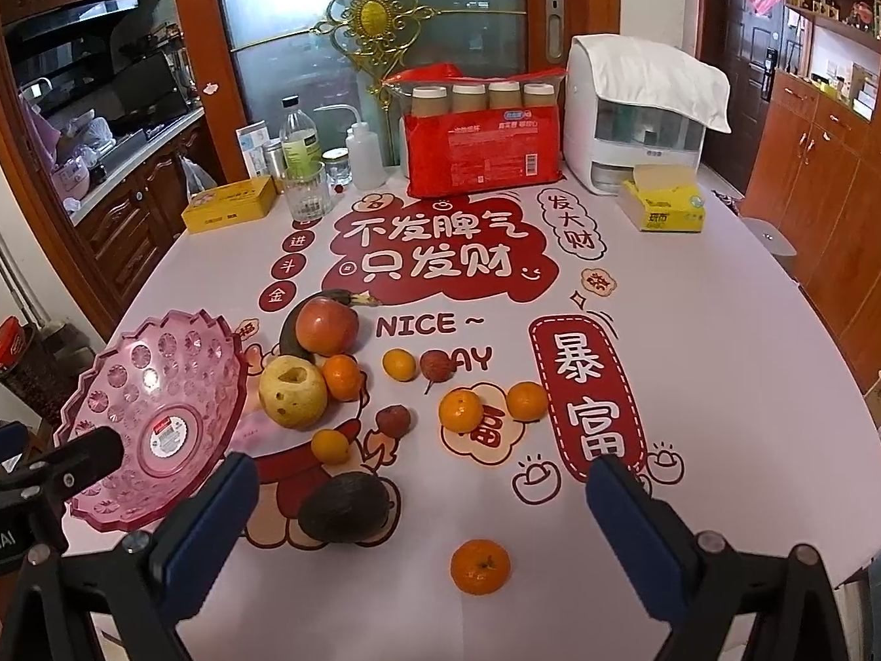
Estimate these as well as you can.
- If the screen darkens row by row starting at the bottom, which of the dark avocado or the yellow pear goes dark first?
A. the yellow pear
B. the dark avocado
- B
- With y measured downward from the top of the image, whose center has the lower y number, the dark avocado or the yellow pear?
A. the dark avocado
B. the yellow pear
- B
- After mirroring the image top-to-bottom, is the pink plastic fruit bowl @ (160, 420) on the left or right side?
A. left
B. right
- A
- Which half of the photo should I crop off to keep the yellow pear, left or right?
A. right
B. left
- A
